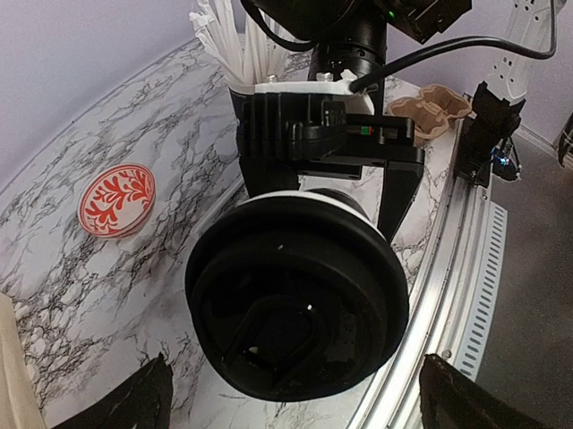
### is the camera less than 29 centimetres away from point x=547, y=244
Answer yes or no.
no

### Point x=539, y=250 is how far from the camera? Answer in cm. Leave out the unit.
38.8

### For this image, is the camera closer to point x=129, y=167 or not, when compared with point x=348, y=176? Answer yes or no.
no

### Tell me how far into the scene point x=165, y=236 sits, measured from the camera. Answer in cm. Leave out the unit.
37.8

